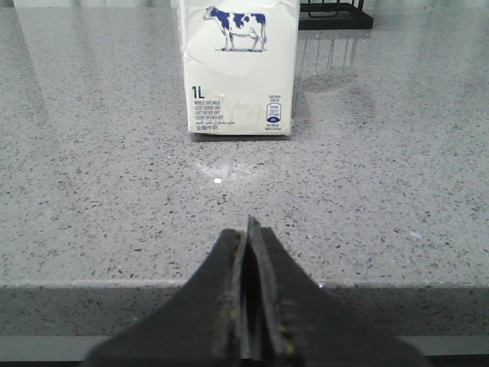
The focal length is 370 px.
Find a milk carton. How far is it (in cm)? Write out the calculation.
Pixel: (239, 69)
Endpoints: (182, 68), (295, 68)
Apparent size = 295 − 182 = 113 px
True size ≈ 7.4 cm
Distance from the camera = focal length × true size / apparent size = 370 × 7.4 / 113 = 24.2 cm
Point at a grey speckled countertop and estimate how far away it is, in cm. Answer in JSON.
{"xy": [98, 190], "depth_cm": 22.5}
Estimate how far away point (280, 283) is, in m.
0.08
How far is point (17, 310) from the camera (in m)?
0.17
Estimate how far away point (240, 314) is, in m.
0.08
